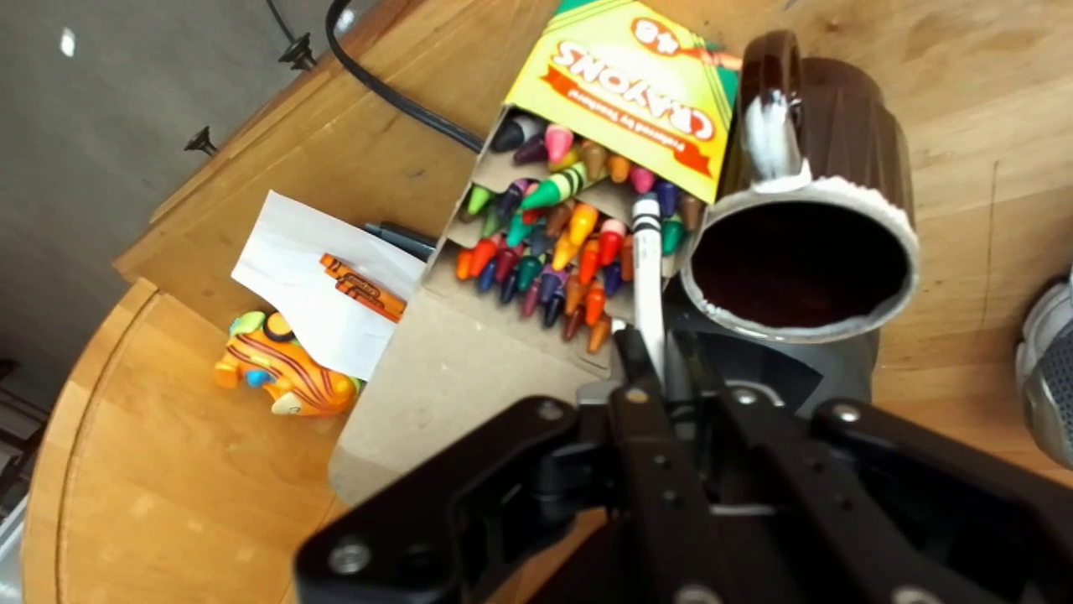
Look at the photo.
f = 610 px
In the picture, would the brown mug be moved right or left to get to the open crayon box at 624,92?
Answer: left
Going by the photo, to move the brown mug to where the packed crayons is, would you go right or left?
Answer: left
The orange toy is fixed in place; which horizontal direction should the open crayon box at 624,92 be shifted to reach it?
Answer: left
